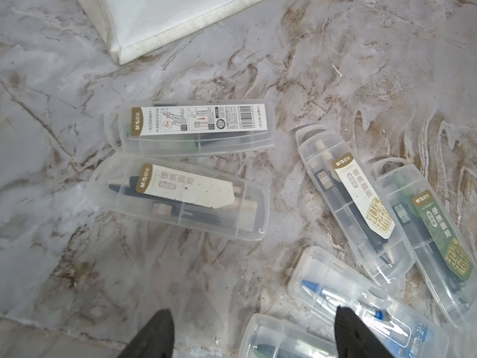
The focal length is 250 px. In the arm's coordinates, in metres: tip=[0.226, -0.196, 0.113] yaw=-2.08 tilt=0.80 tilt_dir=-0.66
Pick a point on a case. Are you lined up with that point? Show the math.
Case: pixel (326, 284)
Going straight down, the gripper lands at: (236, 294)
Error right in the picture ≈ 0.069 m
Error up in the picture ≈ 0.006 m
Picture right, in the arm's axes = (cos(yaw), sin(yaw)) = (cos(-2.08), sin(-2.08)) = (-0.487, -0.873)
Picture up, in the arm's axes = (-sin(yaw), cos(yaw)) = (0.873, -0.487)
Move = error right · picture right + error up · picture up = 0.069 · (-0.487, -0.873) + 0.006 · (0.873, -0.487) = (-0.028, -0.063) m
New position = tip + move = (0.226, -0.196) + (-0.028, -0.063) = (0.198, -0.259) m
Distance to move = √((-0.028)² + (-0.063)²) = 0.069 m
Lined up (within 0.02 m)? 0.069 ≥ 0.02, so no
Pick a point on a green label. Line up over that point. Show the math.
Green label: pixel (433, 216)
Going straight down, the gripper lands at: (236, 294)
Error right in the picture ≈ 0.166 m
Error up in the picture ≈ 0.056 m
Picture right, in the arm's axes = (cos(yaw), sin(yaw)) = (cos(-2.08), sin(-2.08)) = (-0.487, -0.873)
Picture up, in the arm's axes = (-sin(yaw), cos(yaw)) = (0.873, -0.487)
Move = error right · picture right + error up · picture up = 0.166 · (-0.487, -0.873) + 0.056 · (0.873, -0.487) = (-0.032, -0.172) m
New position = tip + move = (0.226, -0.196) + (-0.032, -0.172) = (0.194, -0.368) m
Distance to move = √((-0.032)² + (-0.172)²) = 0.175 m
Already lined up (within 0.02 m)? 0.175 ≥ 0.02, so no
